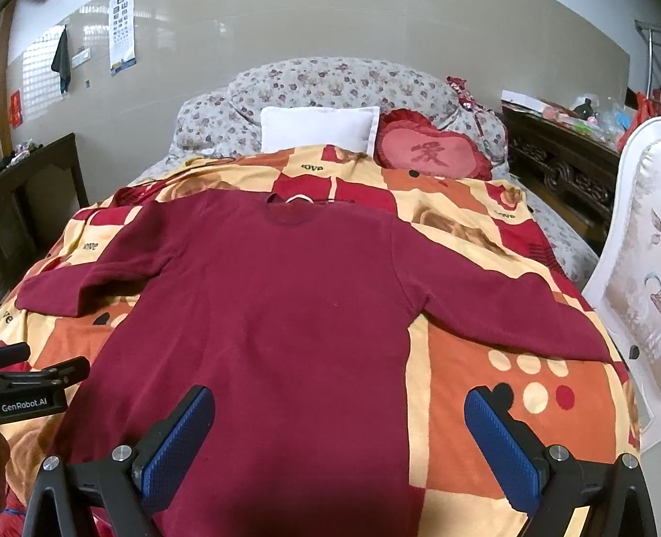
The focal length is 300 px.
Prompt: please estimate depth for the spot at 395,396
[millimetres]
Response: 247mm

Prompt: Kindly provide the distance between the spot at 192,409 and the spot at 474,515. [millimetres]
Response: 243mm

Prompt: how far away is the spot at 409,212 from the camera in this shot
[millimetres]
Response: 546mm

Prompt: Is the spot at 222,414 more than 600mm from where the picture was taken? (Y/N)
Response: N

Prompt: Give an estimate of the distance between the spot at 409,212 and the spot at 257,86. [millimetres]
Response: 836mm

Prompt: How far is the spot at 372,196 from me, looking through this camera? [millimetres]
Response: 599mm

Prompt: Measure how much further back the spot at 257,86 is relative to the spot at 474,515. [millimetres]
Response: 793mm

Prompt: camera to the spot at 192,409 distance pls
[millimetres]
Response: 85mm

